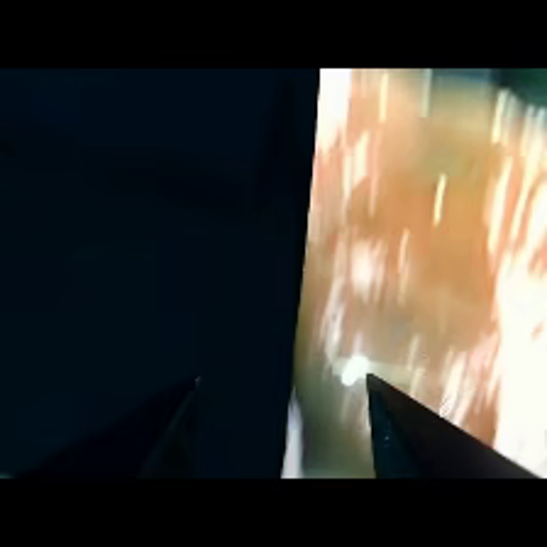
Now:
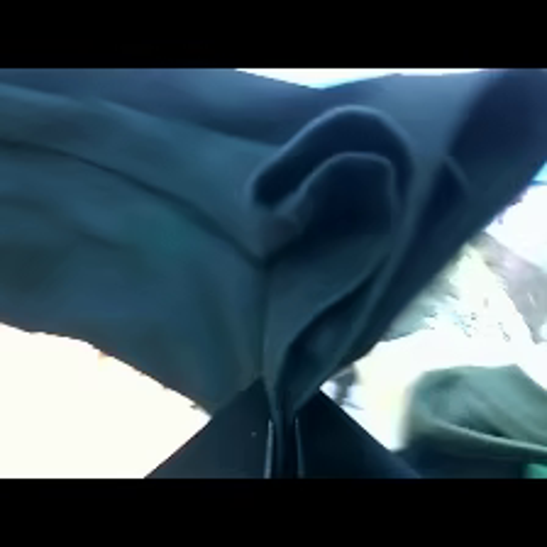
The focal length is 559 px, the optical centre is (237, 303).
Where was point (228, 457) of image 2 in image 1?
on the gripper
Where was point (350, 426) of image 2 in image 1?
on the gripper
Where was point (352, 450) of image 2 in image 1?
on the gripper
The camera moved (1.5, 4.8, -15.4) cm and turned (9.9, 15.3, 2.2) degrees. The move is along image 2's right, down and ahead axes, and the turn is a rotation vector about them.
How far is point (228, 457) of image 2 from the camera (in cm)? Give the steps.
Match in image 1: it moves with the camera, so can't triangulate
Estimated depth ≈ 11.0 cm
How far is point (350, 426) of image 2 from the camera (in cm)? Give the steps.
Match in image 1: it moves with the camera, so can't triangulate
Estimated depth ≈ 12.6 cm
